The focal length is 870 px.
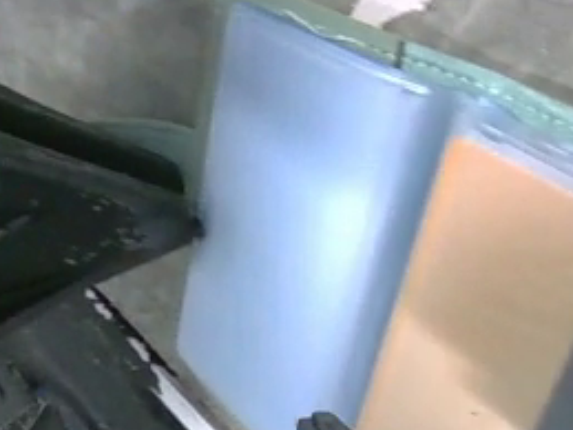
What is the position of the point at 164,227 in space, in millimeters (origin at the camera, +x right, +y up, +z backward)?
(-30, -3, -211)

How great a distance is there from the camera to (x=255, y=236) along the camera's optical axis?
205mm

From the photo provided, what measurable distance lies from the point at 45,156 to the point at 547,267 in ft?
0.360

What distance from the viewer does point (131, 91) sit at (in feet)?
0.819

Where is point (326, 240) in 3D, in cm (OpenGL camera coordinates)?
(0.8, -0.6, -18.7)

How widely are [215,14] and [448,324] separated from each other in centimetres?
9.9

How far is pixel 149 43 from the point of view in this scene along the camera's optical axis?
9.41 inches

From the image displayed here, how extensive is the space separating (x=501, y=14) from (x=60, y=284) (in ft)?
0.381

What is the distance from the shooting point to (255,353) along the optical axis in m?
0.212

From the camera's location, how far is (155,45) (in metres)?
0.238

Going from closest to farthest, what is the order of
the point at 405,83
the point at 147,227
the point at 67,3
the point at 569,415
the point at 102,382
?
the point at 569,415, the point at 405,83, the point at 147,227, the point at 67,3, the point at 102,382

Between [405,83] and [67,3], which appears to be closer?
[405,83]

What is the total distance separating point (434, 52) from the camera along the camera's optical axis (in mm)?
171

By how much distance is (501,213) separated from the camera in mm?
153

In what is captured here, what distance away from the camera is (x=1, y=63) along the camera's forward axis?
1.010 ft

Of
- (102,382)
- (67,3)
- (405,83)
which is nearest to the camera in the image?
(405,83)

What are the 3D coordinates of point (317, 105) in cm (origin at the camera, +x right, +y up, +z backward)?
(0.6, 2.2, -18.6)

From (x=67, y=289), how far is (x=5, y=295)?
0.049 ft

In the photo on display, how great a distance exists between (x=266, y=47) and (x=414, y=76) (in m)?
0.042

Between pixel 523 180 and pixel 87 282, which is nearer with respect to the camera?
pixel 523 180

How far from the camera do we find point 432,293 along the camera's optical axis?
0.546 feet

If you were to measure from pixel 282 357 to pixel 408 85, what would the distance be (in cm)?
7.1
